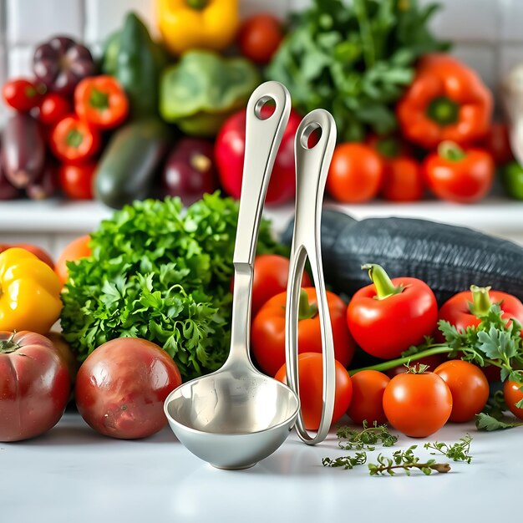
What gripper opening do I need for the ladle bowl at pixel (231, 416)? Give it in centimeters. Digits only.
8.8
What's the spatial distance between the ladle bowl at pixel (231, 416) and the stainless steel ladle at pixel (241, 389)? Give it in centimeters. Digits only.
2.0
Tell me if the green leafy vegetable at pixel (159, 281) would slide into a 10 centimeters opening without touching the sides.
No.
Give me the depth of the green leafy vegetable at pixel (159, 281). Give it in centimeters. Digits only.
91.0
